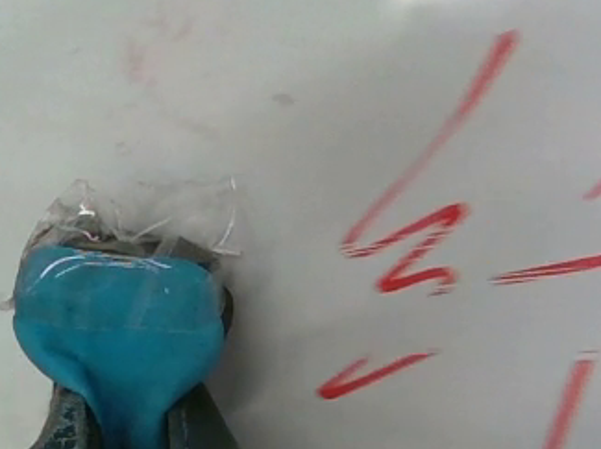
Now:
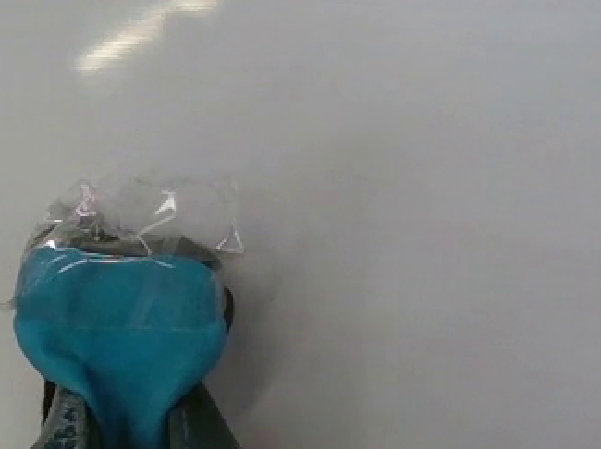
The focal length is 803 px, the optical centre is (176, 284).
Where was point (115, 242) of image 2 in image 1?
moved
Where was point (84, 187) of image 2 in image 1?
moved
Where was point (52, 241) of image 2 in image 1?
moved
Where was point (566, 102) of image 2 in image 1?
out of view
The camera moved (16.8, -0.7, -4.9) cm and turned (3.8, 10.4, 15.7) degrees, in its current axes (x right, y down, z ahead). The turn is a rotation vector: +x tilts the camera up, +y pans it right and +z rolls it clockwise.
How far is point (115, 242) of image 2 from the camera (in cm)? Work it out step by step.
Match in image 1: it moved, so can't triangulate
Depth ~ 13.4 cm
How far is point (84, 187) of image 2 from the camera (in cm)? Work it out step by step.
Match in image 1: it moved, so can't triangulate
Depth ~ 14.1 cm
